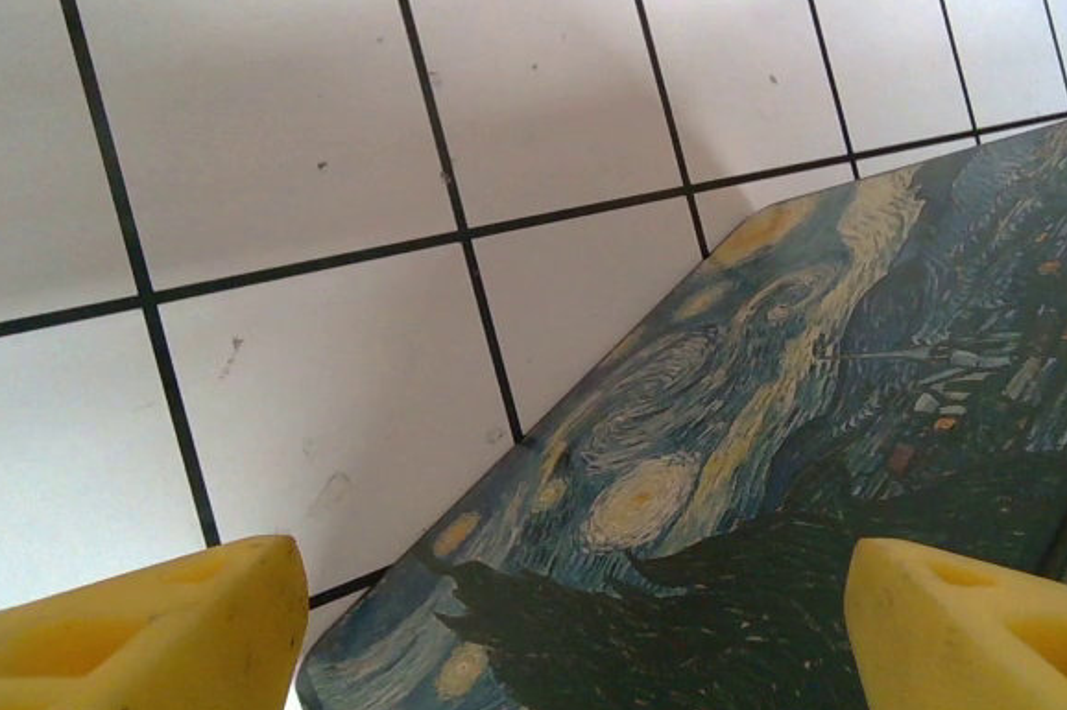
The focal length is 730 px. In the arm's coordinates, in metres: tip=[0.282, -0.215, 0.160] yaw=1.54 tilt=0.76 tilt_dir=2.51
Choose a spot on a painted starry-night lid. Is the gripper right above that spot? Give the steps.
Painted starry-night lid: at (907, 355)
Spot straight below the gripper: (340, 480)
Offset right in the image ≈ 0.083 m
Offset up in the image ≈ 0.033 m
Image right, in the arm's axes = (cos(yaw), sin(yaw)) = (cos(1.54), sin(1.54)) = (0.031, 1.000)
Image up, in the arm's axes = (-sin(yaw), cos(yaw)) = (-1.000, 0.031)
Move = offset right · image right + offset up · image up = 0.083 · (0.031, 1.000) + 0.033 · (-1.000, 0.031) = (-0.030, 0.084) m
Target = tip + move = (0.282, -0.215) + (-0.030, 0.084) = (0.252, -0.131) m
Distance to move = √((-0.030)² + 0.084²) = 0.089 m
Lined up (within 0.02 m)? 0.089 ≥ 0.02, so no
